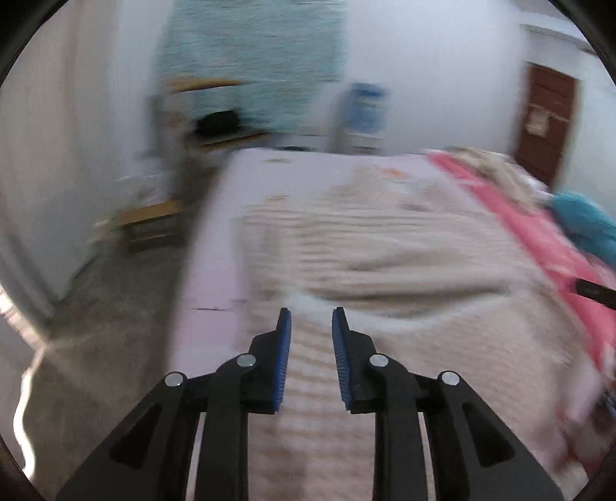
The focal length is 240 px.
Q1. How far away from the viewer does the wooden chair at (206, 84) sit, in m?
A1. 0.920 m or so.

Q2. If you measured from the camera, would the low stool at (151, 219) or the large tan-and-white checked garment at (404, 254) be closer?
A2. The large tan-and-white checked garment, I think.

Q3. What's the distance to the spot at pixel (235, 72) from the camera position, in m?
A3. About 1.178 m.

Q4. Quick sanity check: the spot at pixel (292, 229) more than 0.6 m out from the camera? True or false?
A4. false

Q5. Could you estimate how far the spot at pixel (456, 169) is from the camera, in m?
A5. 0.568 m, roughly.

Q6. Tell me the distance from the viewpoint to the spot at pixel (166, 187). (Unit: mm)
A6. Depth: 1158 mm.

